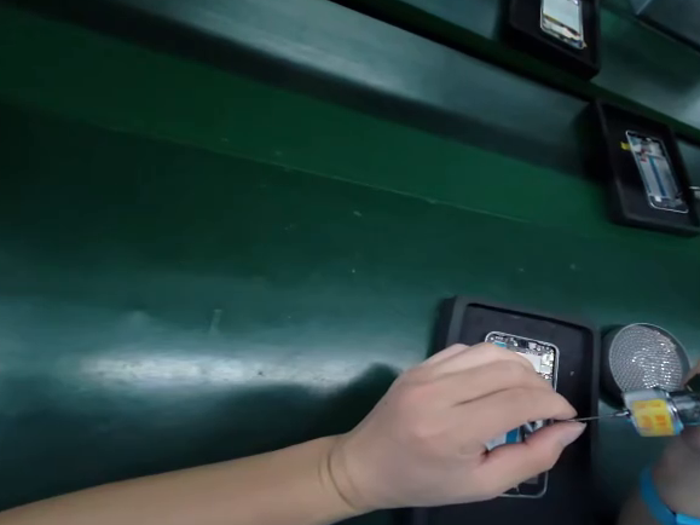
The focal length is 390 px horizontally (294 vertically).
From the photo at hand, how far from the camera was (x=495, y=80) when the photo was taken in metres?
0.51

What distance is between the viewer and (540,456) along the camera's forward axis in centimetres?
14.5

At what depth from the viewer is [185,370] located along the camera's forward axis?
267 millimetres

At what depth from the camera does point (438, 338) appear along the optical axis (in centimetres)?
31.0

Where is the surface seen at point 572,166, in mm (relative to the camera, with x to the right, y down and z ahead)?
(273, -160, 457)

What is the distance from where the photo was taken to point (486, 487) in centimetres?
14.5

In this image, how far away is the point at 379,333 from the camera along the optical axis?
0.988 feet

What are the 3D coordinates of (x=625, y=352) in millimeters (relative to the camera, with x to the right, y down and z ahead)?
(268, 114, 316)

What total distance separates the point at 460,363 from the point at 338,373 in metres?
0.13

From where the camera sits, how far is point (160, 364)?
0.27 metres

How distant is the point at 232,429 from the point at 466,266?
248mm

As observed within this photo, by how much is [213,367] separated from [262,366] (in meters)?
0.03

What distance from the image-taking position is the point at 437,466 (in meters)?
0.14

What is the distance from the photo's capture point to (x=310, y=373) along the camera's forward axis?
0.28 metres

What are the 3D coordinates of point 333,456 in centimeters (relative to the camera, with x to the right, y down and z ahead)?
(-1.0, 12.8, 18.3)
